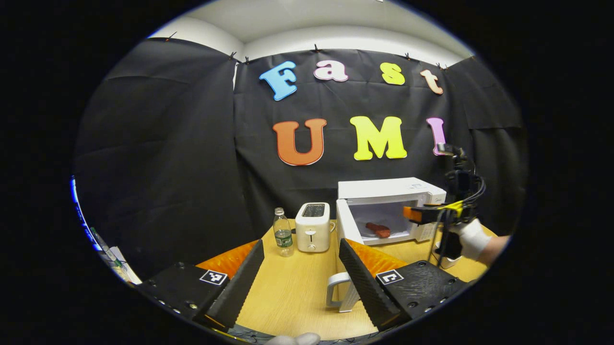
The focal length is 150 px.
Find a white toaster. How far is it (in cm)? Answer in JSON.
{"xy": [312, 226], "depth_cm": 47.5}
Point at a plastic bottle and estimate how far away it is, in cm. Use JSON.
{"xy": [283, 232], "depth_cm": 46.4}
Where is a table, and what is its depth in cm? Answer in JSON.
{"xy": [292, 287], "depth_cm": 32.1}
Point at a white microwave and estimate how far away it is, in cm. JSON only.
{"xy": [388, 189], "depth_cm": 48.9}
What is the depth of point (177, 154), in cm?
52.5
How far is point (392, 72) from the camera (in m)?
0.712
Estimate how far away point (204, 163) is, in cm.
65.3
